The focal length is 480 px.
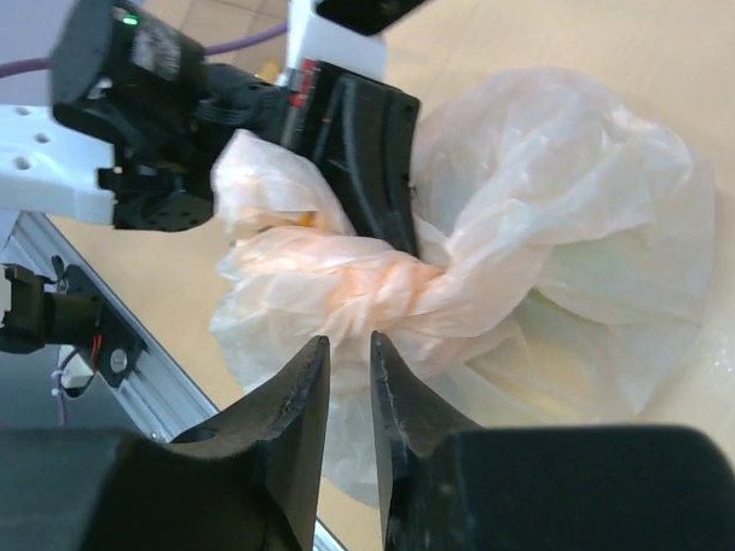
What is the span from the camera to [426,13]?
426 millimetres

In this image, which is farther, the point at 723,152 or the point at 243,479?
the point at 723,152

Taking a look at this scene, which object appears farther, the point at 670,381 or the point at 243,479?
the point at 670,381

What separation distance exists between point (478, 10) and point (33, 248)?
27.34 inches

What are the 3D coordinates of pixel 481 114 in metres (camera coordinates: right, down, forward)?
(0.057, -0.081, 0.241)

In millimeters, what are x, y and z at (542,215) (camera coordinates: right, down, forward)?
(66, -23, 181)

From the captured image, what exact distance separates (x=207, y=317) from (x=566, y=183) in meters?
0.411

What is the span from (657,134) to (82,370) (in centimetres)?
64.8

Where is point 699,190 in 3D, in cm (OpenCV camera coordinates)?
(17.1, -4.4, 24.5)

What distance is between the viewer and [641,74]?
32.9 centimetres

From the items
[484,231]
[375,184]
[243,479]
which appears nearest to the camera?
[243,479]

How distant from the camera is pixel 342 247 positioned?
0.615 feet

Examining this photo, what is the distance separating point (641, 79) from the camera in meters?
0.329

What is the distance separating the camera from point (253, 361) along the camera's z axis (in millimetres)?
210

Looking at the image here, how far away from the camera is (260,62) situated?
518 mm

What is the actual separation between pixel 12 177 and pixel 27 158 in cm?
1.3

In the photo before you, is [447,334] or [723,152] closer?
[447,334]

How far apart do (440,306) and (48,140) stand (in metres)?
0.249

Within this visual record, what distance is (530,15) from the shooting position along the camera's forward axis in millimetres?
377

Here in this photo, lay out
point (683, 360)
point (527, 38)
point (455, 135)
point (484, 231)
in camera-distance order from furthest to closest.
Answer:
point (527, 38) → point (683, 360) → point (455, 135) → point (484, 231)

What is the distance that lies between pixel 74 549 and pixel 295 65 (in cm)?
19.9

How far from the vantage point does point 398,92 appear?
218mm

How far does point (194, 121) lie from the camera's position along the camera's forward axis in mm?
249
